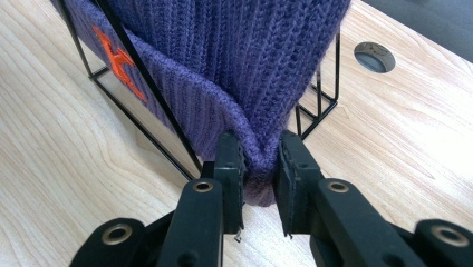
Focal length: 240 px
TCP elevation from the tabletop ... 9.5 centimeters
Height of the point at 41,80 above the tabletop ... 0.0 centimeters
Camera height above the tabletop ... 19.7 centimeters
